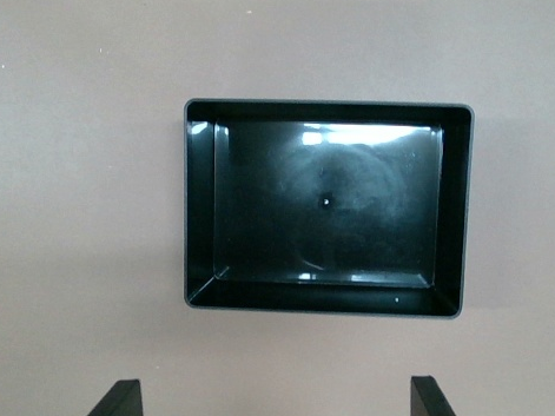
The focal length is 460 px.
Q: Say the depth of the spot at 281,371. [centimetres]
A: 64.0
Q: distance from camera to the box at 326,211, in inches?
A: 23.7
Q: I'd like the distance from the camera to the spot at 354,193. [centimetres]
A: 59.5
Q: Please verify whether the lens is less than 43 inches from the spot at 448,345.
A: Yes.
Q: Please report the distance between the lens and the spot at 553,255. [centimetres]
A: 57.8
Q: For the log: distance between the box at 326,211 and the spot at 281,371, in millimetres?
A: 238
